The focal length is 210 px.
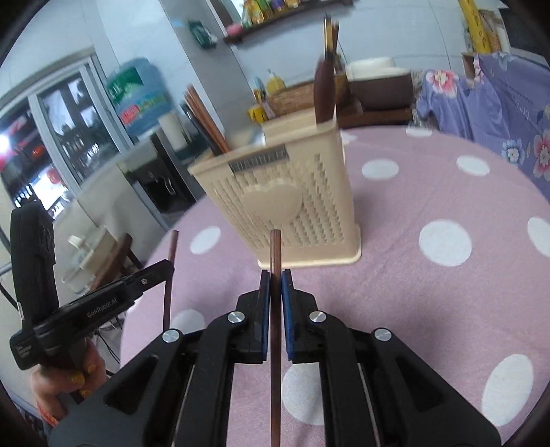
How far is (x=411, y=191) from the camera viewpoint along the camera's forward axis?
0.26 metres

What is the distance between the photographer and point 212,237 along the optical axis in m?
0.38

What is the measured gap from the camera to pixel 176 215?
3.416 ft

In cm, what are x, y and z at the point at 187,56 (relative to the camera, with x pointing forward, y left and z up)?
(68.1, 39.9, 75.2)

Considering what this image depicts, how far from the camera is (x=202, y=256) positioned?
0.35m

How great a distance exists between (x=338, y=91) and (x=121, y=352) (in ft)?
3.22

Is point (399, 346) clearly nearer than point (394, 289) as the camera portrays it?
Yes

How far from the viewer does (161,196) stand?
1019 millimetres

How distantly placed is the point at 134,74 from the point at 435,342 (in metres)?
1.20

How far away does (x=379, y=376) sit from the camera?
46 millimetres

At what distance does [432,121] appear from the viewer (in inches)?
19.64

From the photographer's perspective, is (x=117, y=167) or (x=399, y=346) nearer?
(x=399, y=346)

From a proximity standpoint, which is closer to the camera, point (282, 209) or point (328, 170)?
point (328, 170)

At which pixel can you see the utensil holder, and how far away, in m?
[295,206], 0.188 m

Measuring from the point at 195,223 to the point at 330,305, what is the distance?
361 mm

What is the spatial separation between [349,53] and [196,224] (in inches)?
42.85

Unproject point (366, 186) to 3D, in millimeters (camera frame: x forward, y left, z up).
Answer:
(318, -148, 58)

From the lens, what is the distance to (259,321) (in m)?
0.07
